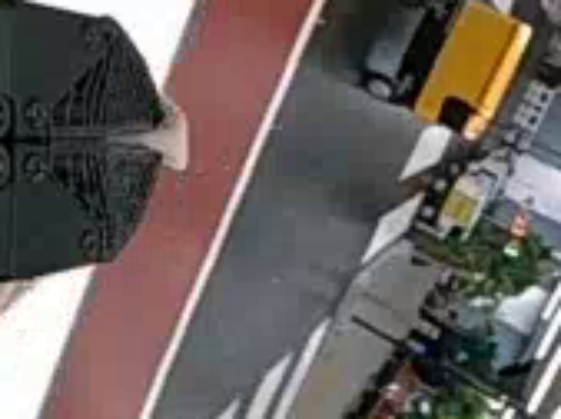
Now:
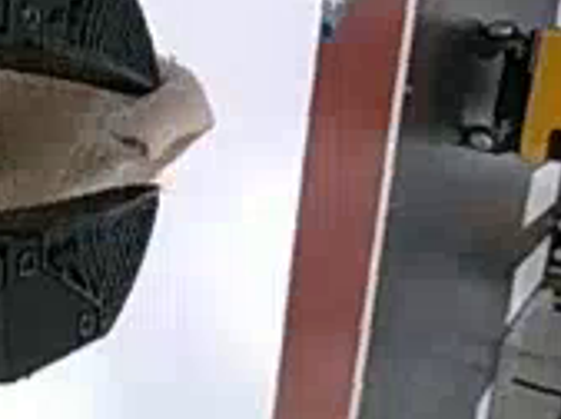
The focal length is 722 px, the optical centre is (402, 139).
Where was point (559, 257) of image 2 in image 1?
[427, 214]
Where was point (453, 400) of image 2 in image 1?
[288, 323]
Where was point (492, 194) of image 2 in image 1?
[379, 140]
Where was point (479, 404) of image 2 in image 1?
[314, 332]
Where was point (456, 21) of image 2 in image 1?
out of view
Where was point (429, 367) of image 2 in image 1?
[274, 288]
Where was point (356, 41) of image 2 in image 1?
out of view
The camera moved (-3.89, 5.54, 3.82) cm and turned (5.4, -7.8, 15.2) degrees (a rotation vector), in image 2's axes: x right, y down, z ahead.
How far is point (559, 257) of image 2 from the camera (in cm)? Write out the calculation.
Same point in image 1: (427, 214)
Lens distortion: small
Corrected for the turn = (427, 214) rotated by (-5.4, 7.8, -15.2) degrees = (555, 262)
Parallax in y = 262 − 257 = 5 px, too small to triangulate
Depth by eye ≈ 877.7 cm
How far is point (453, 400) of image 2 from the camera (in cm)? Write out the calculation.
Same point in image 1: (288, 323)
Lens distortion: small
Corrected for the turn = (288, 323) rotated by (-5.4, 7.8, -15.2) degrees = (447, 406)
Parallax in x = 447 − 453 = -6 px, too small to triangulate
Depth by eye ≈ 516.4 cm
